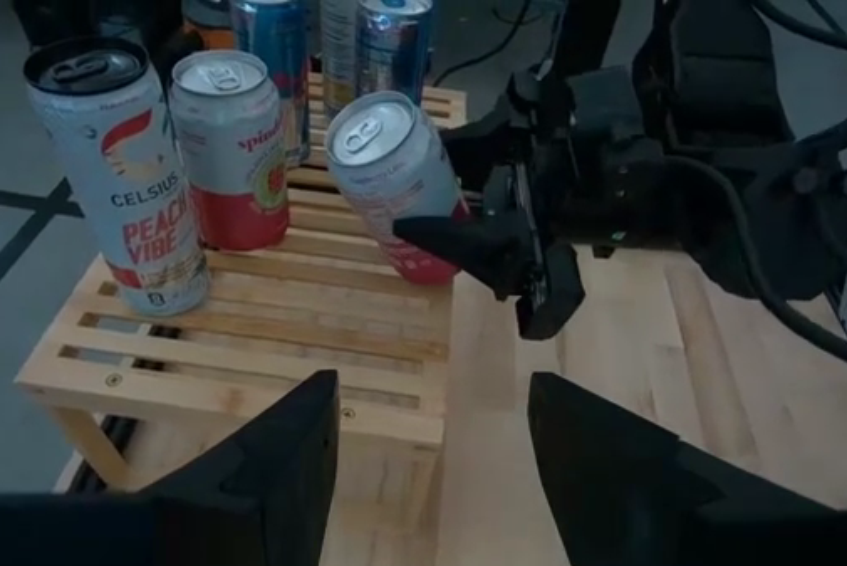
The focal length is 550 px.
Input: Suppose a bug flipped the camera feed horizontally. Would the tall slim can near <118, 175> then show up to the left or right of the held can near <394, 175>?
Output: right
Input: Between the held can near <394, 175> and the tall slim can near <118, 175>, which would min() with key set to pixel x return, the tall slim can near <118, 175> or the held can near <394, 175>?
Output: the tall slim can
